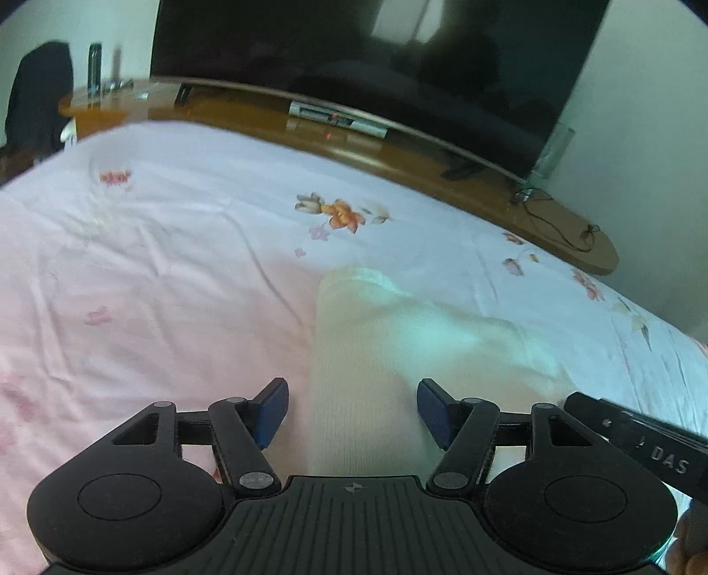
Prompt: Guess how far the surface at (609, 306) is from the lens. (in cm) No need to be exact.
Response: around 39 cm

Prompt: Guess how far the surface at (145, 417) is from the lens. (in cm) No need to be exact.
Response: around 8 cm

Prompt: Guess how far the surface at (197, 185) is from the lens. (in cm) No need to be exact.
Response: around 28 cm

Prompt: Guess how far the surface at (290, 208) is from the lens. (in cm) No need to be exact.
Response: around 30 cm

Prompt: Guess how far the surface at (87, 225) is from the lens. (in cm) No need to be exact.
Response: around 20 cm

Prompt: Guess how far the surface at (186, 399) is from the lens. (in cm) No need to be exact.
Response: around 15 cm

